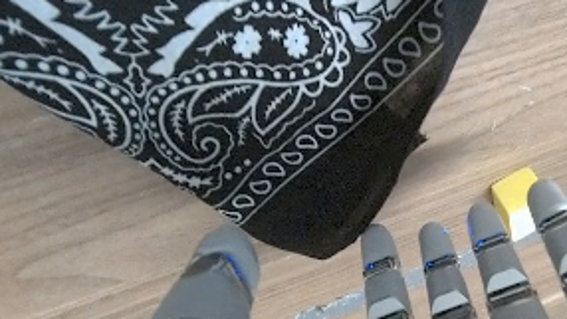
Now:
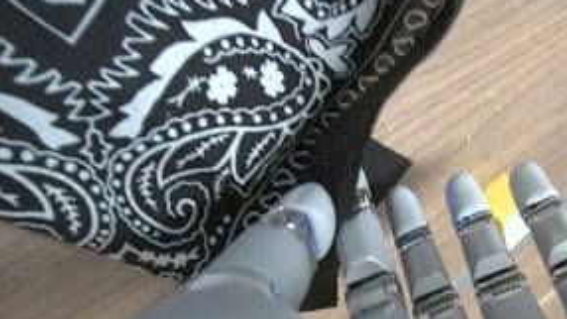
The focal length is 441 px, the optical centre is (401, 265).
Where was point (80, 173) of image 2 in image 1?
[122, 97]
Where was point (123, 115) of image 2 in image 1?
[159, 56]
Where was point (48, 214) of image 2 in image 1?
[93, 122]
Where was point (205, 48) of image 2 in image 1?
[236, 7]
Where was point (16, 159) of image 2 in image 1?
[72, 76]
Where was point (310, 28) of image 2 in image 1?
[339, 2]
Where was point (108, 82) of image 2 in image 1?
[147, 26]
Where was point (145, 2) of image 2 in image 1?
out of view
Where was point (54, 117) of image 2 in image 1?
[103, 49]
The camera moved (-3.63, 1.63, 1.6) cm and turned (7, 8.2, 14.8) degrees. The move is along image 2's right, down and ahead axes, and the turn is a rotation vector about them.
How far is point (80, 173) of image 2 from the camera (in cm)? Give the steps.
Same point in image 1: (122, 97)
Lens distortion: small, but non-square pixels can throw off triangulation
Depth by eye ≈ 12.7 cm
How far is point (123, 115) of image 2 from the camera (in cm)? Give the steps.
Same point in image 1: (159, 56)
Lens distortion: small, but non-square pixels can throw off triangulation
Depth by eye ≈ 12.9 cm
